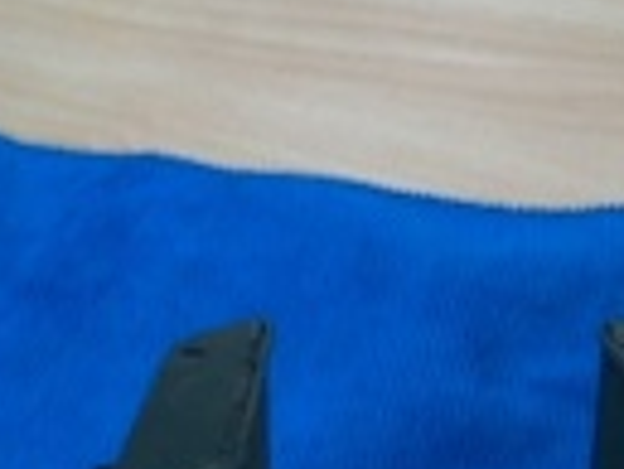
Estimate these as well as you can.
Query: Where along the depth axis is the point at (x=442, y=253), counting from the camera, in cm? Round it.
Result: 26 cm
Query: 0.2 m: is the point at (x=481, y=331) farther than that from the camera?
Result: yes
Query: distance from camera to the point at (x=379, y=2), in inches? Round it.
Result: 14 in
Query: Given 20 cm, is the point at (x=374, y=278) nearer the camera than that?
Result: no
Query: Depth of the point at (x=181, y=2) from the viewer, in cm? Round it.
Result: 37 cm
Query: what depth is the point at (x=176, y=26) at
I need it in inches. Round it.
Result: 14 in
